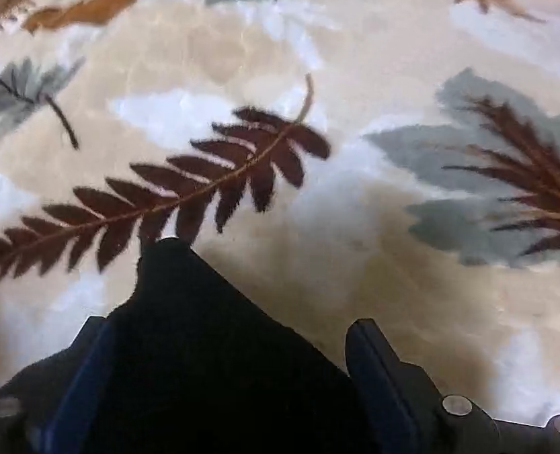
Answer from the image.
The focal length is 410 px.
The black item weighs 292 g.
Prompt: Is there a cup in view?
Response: No, there is no cup in view.

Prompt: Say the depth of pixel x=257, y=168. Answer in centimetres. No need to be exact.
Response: 19

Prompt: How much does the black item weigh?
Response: The black item weighs 292 g.

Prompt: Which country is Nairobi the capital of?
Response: Kenya

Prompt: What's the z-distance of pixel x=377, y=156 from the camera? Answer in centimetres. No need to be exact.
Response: 18

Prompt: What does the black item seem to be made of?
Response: It seems to be made of soft fabric.

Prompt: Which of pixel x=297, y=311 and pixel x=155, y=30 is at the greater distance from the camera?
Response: pixel x=155, y=30

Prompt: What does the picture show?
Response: A black item lies on a cream surface printed with brown and grey-green leaves, with dark gripper parts along the bottom edge.

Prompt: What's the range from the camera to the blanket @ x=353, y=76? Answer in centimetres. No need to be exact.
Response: 21

